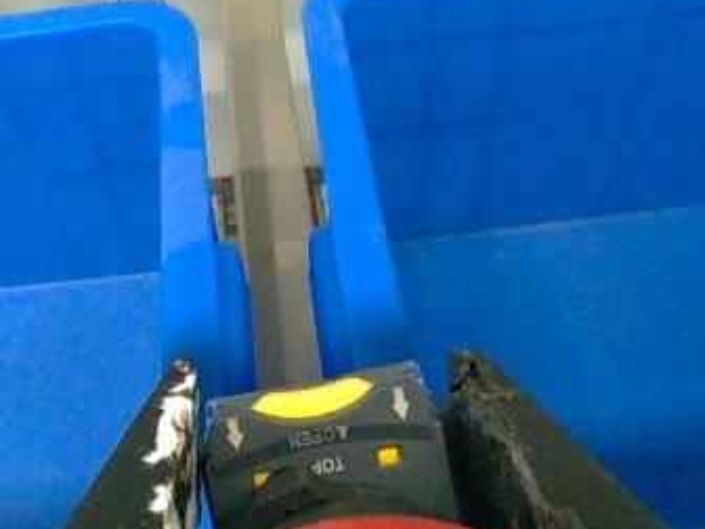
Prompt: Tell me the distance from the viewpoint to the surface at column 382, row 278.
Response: 23.7 cm

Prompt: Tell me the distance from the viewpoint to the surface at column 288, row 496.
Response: 8.7 cm

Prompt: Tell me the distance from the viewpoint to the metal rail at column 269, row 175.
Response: 45.1 cm

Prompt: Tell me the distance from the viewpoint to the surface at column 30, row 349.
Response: 40.0 cm

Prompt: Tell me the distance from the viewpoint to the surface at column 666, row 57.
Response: 36.4 cm

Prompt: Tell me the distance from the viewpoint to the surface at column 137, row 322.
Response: 40.9 cm

